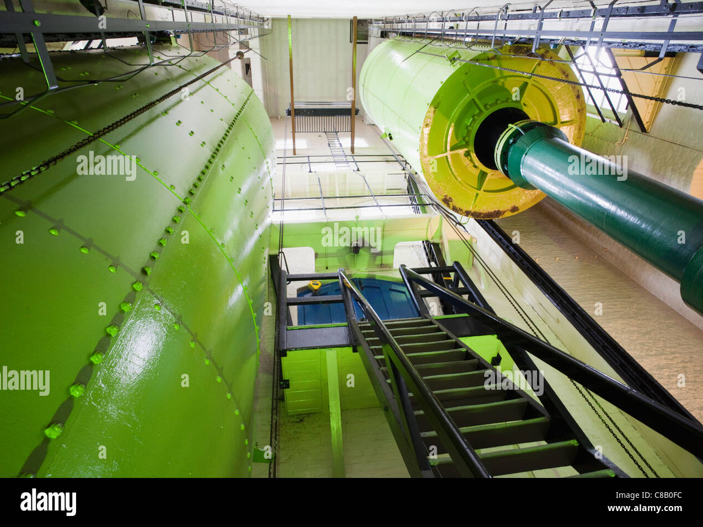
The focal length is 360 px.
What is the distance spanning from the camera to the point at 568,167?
9.38 ft

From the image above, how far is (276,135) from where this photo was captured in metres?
14.2

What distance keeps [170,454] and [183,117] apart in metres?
3.11

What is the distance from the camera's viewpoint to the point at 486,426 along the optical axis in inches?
111

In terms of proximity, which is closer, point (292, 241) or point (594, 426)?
point (594, 426)

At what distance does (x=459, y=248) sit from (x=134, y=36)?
7.08 meters

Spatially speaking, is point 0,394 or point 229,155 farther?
point 229,155

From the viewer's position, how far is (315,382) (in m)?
5.98

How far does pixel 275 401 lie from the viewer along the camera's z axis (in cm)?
592

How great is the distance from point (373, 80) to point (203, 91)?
5.08 m

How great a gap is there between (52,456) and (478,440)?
2627 mm

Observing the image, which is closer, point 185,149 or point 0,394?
point 0,394

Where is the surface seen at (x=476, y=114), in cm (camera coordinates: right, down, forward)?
(158, -188, 455)

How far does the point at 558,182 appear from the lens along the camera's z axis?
295 centimetres

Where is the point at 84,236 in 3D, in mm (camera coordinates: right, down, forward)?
(-1236, -126, 1659)

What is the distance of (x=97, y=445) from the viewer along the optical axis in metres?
1.30

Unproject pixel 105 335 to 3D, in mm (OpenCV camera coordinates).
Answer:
(-1030, 302, 1501)

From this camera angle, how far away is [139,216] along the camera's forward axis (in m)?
2.07

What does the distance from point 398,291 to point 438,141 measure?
476cm

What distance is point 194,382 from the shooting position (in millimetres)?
2005

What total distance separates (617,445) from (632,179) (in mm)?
4449
